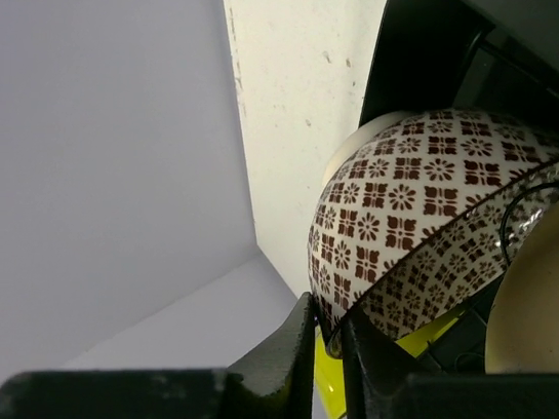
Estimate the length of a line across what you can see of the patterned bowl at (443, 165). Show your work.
Real size ≈ 8.3 cm
Opposite edges: (321, 319), (518, 121)
Size in the image = √((518 - 321)² + (319 - 121)²) = 279 px
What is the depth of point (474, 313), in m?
0.27
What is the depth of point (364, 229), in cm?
10.8
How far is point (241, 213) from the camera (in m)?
0.74
